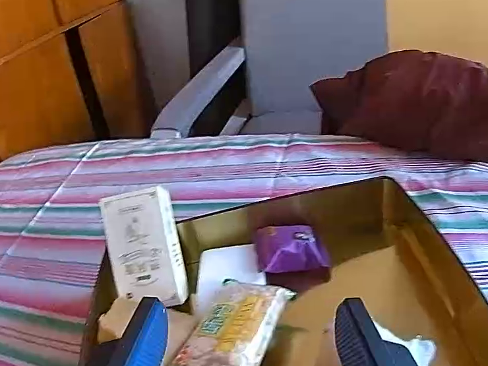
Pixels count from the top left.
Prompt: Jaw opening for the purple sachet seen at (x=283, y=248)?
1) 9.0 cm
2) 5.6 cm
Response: 2)

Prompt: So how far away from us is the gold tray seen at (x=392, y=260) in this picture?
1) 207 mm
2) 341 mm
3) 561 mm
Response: 2)

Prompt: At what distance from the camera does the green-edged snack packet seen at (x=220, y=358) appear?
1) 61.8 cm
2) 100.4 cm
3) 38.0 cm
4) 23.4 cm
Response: 4)

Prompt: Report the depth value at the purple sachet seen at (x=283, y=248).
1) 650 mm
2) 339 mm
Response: 2)

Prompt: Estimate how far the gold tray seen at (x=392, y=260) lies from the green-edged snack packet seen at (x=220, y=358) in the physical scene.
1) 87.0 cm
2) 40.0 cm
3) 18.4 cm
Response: 3)

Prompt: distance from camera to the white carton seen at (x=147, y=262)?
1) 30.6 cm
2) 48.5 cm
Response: 1)

